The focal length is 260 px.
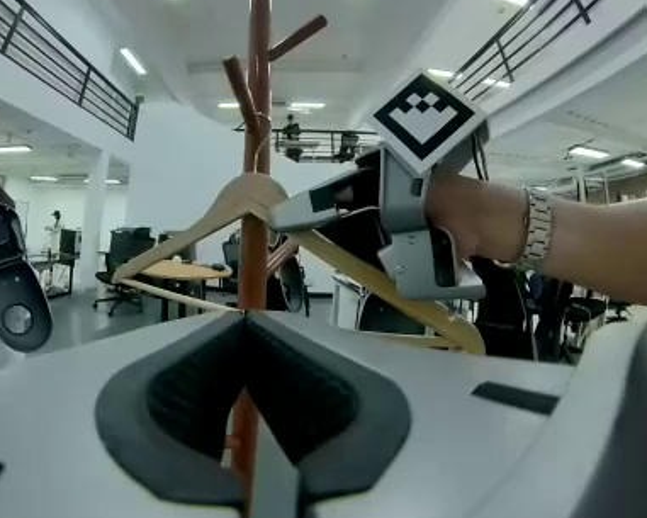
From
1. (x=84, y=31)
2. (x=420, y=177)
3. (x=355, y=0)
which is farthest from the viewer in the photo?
(x=355, y=0)

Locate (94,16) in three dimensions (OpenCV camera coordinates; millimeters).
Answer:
(-3614, -3944, 1832)

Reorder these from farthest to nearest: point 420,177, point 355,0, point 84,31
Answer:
1. point 355,0
2. point 84,31
3. point 420,177

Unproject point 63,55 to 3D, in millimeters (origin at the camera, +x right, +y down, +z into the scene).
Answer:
(-3501, -2709, 1578)

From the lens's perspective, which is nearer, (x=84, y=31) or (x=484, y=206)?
(x=484, y=206)

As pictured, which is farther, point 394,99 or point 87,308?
point 87,308

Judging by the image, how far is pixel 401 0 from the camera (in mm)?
3218

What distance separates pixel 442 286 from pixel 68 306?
435.6cm

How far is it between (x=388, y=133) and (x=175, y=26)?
5.705 metres

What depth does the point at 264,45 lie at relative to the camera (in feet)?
0.825

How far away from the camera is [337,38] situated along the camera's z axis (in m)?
4.072

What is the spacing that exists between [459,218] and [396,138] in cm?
8.6

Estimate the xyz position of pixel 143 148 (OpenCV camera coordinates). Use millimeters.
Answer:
(-3479, -2068, 3845)

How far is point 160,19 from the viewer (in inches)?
106.07

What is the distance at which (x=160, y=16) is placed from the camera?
2.618 metres

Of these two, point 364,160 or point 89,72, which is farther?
point 89,72

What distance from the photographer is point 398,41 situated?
4.233 meters

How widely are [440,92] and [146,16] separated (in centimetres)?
570.6

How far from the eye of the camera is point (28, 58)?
42.76 inches

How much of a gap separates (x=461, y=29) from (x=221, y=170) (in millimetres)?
5686

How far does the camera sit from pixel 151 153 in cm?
390.5

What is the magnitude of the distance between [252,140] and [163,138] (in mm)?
5216

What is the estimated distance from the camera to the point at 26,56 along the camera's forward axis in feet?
3.445
